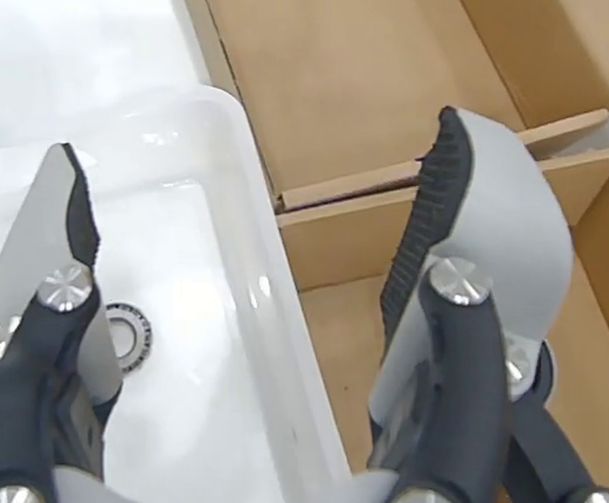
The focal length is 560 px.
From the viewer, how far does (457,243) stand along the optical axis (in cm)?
9.5

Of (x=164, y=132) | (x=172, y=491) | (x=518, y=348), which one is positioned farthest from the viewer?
(x=172, y=491)

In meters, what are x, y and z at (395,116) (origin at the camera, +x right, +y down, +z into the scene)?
(0.059, -0.089, 0.369)

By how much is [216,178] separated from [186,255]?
49 mm

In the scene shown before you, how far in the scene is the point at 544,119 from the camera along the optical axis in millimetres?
367

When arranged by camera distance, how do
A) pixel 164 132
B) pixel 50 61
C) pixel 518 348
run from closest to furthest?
pixel 518 348, pixel 164 132, pixel 50 61

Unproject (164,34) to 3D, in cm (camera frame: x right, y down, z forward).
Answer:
(-9.7, -14.6, 35.6)

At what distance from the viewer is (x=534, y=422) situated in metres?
0.09

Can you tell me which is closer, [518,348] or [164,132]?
[518,348]

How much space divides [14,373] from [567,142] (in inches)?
12.86

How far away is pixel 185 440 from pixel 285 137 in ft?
0.60

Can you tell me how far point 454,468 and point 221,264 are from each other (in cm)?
27.1

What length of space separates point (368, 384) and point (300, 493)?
0.07m

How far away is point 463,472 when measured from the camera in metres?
0.07

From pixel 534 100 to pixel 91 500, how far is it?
0.37 metres

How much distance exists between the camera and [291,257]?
0.978 feet

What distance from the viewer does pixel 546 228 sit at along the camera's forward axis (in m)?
0.10

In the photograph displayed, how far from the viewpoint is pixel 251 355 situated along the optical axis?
0.33m

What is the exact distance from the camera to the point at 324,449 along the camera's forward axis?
0.759 ft

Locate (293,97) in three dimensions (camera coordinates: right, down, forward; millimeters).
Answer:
(-8, -100, 359)

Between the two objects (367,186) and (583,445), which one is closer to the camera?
(367,186)

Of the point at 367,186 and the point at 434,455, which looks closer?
the point at 434,455

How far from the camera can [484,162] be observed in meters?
0.10
